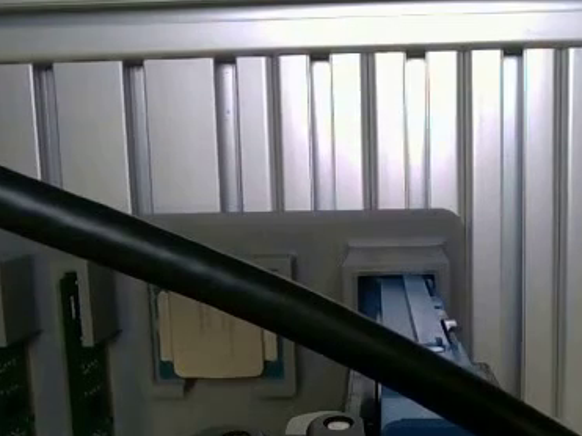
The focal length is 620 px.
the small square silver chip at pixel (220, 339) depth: 253 millimeters
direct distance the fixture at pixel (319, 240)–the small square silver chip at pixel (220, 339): 56 millimeters
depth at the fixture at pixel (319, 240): 256 millimeters
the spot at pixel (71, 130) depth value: 279 millimeters
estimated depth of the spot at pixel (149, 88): 272 millimeters
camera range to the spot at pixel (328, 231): 256 millimeters
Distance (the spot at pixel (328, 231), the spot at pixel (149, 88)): 98 millimeters
